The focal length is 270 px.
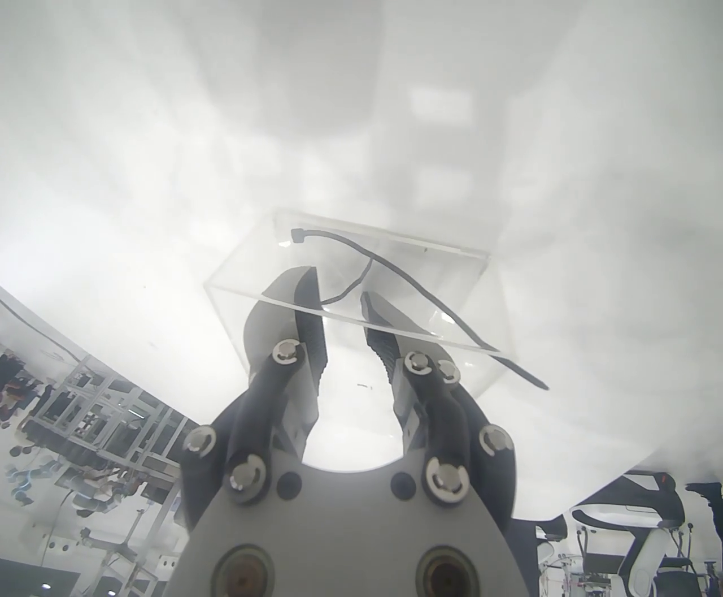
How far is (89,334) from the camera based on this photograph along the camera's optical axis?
0.963ft

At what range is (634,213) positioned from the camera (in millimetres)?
76

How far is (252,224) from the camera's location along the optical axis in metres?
0.12

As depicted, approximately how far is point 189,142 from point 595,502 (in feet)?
10.29

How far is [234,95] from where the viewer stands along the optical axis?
0.08m

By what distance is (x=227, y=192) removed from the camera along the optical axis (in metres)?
0.11

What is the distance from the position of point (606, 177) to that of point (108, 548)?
511.5cm

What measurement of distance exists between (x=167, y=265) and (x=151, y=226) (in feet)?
0.09

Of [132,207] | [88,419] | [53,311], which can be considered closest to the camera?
[132,207]

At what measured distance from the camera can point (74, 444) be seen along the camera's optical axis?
2382mm

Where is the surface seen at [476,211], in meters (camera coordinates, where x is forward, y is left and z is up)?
(0.090, -0.042, 0.029)

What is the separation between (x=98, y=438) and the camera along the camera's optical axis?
2564 millimetres

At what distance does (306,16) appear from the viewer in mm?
64

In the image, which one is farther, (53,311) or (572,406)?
(53,311)

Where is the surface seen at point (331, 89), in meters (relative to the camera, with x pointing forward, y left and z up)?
(0.075, 0.006, 0.060)

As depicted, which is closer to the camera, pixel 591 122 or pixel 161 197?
pixel 591 122

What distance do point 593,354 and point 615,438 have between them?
0.11m

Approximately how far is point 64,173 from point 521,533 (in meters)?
1.86

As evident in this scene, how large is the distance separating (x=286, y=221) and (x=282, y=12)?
0.07 m

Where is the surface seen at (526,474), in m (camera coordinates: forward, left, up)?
(0.270, -0.184, -0.184)

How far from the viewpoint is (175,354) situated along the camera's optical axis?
0.863 ft

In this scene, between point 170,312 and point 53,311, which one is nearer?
point 170,312

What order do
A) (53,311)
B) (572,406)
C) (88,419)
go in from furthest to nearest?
(88,419)
(53,311)
(572,406)
